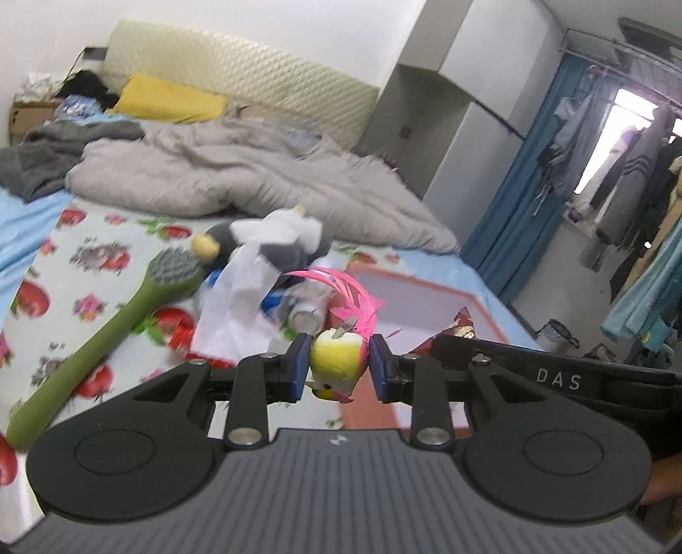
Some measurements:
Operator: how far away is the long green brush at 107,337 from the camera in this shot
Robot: 33.7 cm
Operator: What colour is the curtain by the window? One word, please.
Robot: Blue
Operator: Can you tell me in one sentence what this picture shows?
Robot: A black gripper with blue-tipped jaws holds a small toy with pink feathery strands in a bedroom, with assorted items on a strawberry-patterned cloth and clothes hanging by a window.
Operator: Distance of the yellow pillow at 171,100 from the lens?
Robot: 138.9 cm
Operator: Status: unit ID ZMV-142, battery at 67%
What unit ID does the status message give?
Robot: It's ZMV-142.
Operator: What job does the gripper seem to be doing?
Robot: It seems to be picking up a small toy, perhaps to put it in the open box.
